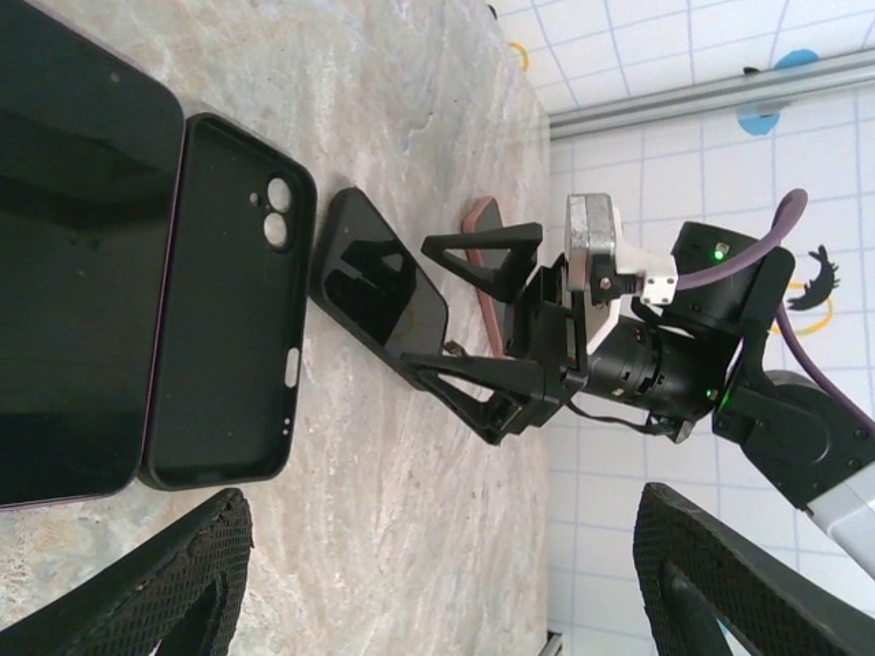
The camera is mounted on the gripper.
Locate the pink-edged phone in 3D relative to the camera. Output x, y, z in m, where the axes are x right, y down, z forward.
(0.043, -0.101, 0.480)
